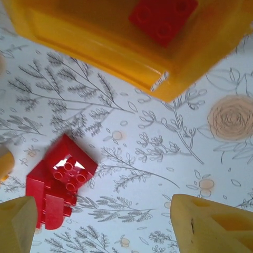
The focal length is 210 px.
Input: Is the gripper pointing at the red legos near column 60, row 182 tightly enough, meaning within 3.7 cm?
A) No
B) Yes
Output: A
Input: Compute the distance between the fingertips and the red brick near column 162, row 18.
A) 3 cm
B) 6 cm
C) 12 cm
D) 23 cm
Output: C
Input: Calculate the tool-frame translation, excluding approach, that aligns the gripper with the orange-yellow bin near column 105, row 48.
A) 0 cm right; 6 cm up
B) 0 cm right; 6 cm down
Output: A
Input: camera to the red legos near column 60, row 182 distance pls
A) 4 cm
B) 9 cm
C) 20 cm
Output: C
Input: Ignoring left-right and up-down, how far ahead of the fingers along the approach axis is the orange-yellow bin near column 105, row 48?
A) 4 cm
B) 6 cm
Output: B
